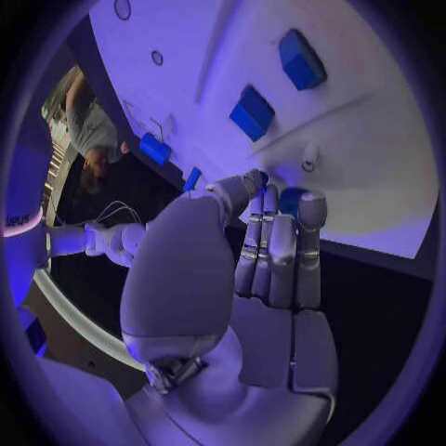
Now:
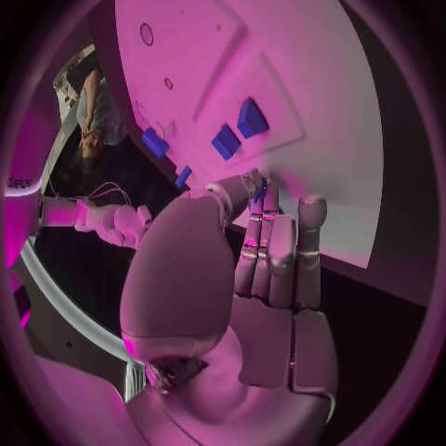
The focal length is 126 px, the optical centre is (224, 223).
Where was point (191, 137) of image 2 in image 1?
[197, 128]
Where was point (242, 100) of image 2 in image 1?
[277, 37]
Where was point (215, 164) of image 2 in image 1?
[231, 157]
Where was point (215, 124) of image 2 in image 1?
[231, 92]
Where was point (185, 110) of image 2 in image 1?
[184, 88]
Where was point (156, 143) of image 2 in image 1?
[156, 149]
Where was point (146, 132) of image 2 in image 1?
[143, 138]
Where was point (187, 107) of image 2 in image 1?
[186, 82]
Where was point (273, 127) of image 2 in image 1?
[332, 77]
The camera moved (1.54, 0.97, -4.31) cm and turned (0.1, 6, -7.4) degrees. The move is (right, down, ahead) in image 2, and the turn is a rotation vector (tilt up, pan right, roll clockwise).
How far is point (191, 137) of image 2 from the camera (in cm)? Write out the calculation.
In image 1: (197, 128)
Lens distortion: too large to triangulate
Depth ≈ 16.7 cm
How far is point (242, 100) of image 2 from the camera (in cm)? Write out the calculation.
In image 1: (277, 37)
Lens distortion: too large to triangulate
Depth ≈ 7.5 cm
